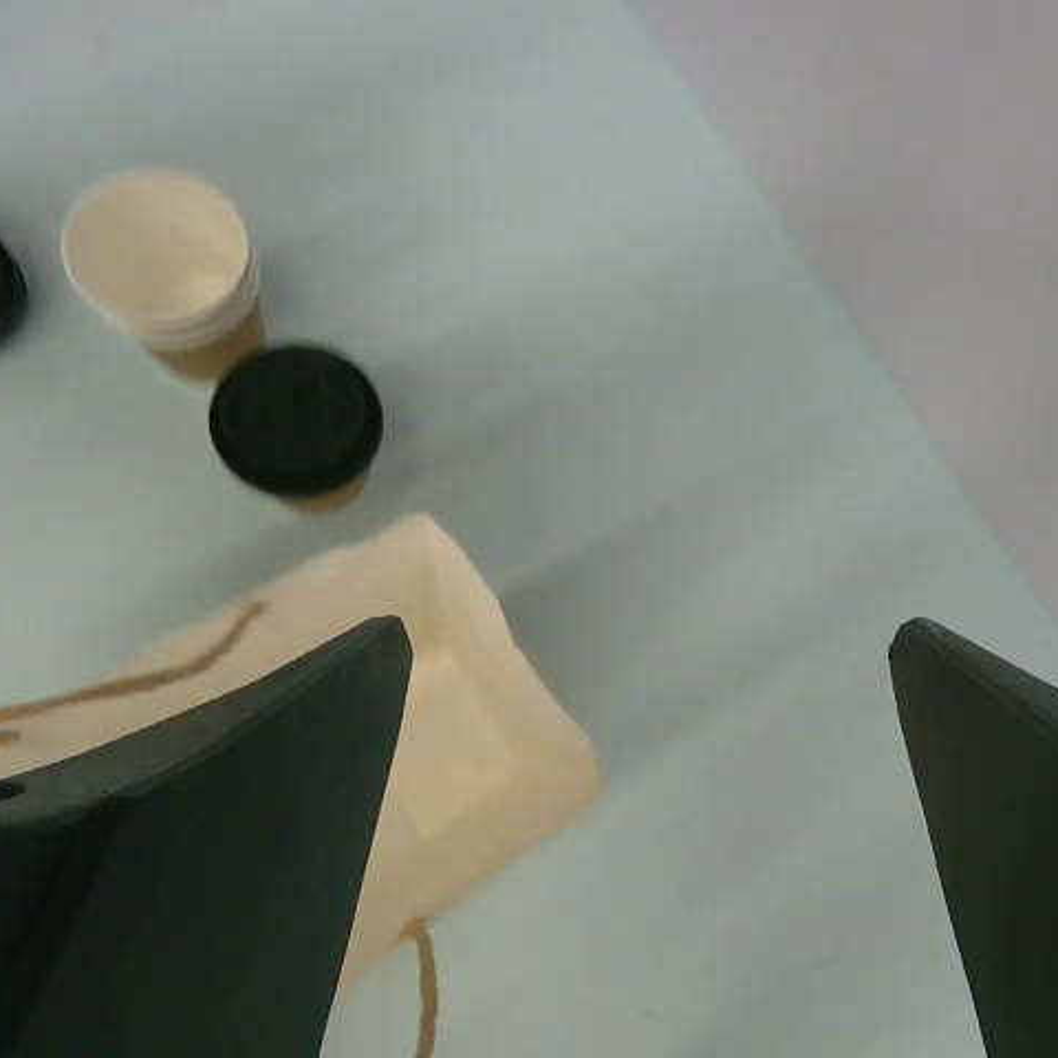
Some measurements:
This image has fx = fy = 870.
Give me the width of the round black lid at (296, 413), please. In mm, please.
88 mm

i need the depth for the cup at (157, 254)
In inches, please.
18.6 in

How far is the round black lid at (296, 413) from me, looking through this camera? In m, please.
0.467 m

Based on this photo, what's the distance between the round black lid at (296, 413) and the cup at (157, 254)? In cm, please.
11.9 cm

